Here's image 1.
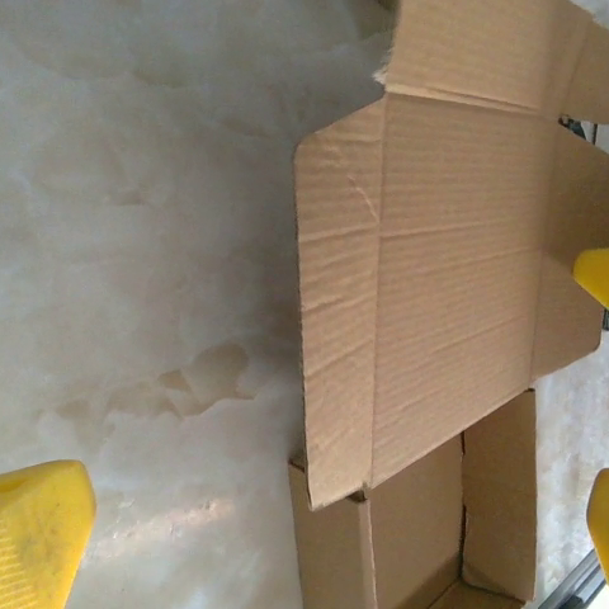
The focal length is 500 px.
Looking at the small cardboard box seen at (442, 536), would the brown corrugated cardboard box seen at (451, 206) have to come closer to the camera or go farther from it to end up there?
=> Farther
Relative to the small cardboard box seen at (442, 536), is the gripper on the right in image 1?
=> No
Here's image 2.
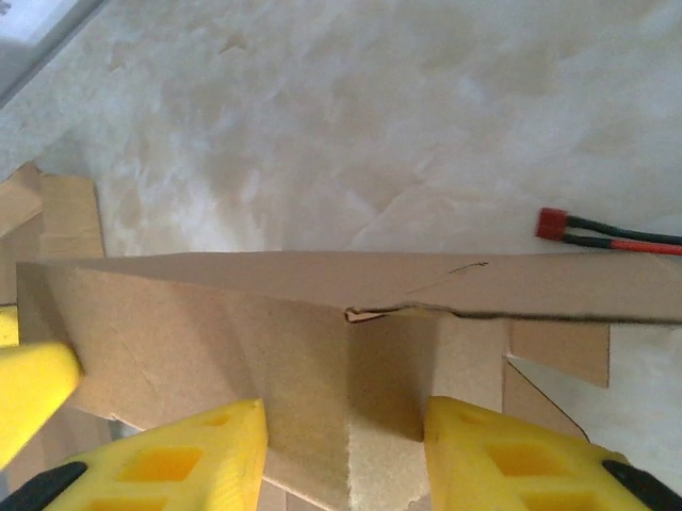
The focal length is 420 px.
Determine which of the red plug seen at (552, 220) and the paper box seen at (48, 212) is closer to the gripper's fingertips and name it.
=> The red plug
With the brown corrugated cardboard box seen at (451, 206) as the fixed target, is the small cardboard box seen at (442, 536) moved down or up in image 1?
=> Up
